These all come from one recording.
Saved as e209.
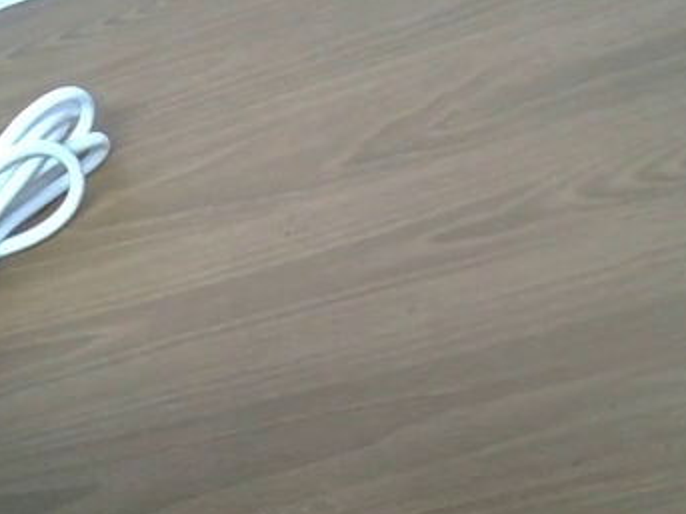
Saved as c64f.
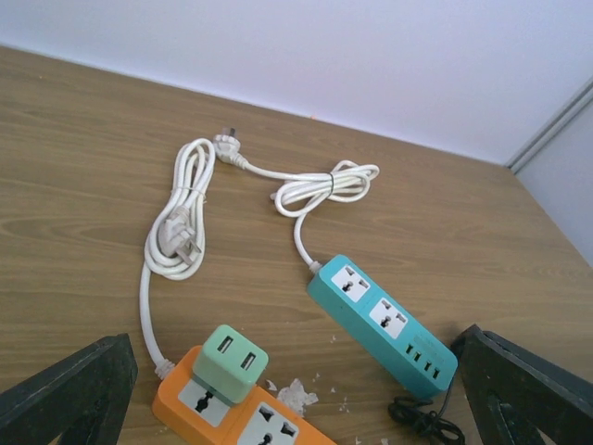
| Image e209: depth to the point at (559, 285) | 0.296 m |
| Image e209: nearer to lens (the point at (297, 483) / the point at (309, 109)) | the point at (297, 483) |
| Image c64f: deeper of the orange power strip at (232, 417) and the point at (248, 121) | the point at (248, 121) |
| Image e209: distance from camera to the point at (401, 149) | 0.359 m |
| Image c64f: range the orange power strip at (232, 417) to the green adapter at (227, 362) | 0.050 m |
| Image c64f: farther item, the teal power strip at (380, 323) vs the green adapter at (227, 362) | the teal power strip |
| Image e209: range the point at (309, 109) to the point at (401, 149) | 0.057 m |
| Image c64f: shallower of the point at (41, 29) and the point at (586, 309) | the point at (41, 29) |
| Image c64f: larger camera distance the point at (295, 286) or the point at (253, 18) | the point at (253, 18) |
